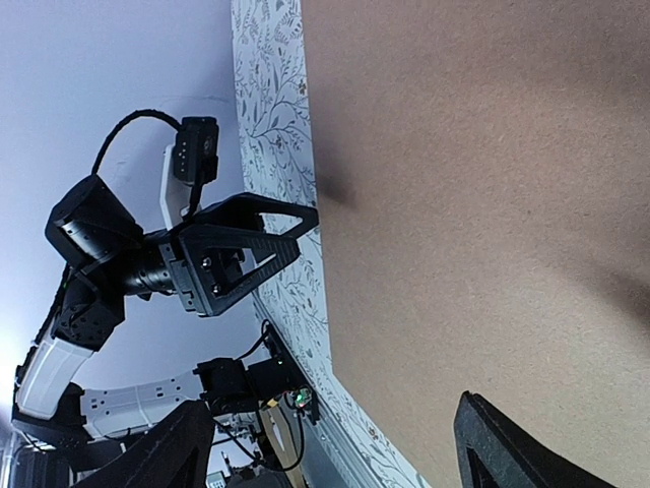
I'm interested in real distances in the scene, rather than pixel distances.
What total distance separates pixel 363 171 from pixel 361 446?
303 mm

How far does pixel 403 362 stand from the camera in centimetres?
22.5

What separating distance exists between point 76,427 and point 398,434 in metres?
0.430

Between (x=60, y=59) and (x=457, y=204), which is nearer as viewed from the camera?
(x=457, y=204)

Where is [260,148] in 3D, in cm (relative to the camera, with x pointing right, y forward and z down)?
(-8.4, 42.4, -11.8)

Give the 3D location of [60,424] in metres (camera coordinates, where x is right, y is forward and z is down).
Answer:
(-0.365, 0.330, 0.250)

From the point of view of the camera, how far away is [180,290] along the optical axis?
246 mm

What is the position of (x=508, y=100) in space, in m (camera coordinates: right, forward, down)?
(0.069, 0.112, -0.054)

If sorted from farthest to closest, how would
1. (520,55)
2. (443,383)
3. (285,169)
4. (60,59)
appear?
(60,59), (285,169), (443,383), (520,55)

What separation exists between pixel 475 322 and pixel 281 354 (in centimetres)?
43.1

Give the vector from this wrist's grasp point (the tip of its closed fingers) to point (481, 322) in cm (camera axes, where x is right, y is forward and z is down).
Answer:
(7.3, 5.9, -1.4)

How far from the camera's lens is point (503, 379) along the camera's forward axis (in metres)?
0.144

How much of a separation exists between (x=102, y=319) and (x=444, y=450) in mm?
313

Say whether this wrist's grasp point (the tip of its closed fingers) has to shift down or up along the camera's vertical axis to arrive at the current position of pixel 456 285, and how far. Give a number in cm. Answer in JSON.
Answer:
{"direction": "up", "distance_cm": 3.1}

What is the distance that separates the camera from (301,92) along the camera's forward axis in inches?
10.97

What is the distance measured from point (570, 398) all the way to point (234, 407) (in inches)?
18.35

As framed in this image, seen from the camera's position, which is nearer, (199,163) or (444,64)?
(444,64)

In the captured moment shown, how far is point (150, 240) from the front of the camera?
278 mm

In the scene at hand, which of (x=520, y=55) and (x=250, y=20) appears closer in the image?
(x=520, y=55)

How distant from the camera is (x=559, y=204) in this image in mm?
104

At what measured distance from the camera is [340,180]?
25.1 centimetres

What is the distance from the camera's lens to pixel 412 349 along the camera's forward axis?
212mm

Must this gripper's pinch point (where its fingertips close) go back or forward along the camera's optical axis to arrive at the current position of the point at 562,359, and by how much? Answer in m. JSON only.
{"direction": "forward", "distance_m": 0.018}

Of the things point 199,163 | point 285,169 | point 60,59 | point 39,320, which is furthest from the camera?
point 39,320

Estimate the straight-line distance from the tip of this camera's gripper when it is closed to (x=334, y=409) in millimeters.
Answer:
340

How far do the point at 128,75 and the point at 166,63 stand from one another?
0.065 meters

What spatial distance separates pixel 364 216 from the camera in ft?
0.763
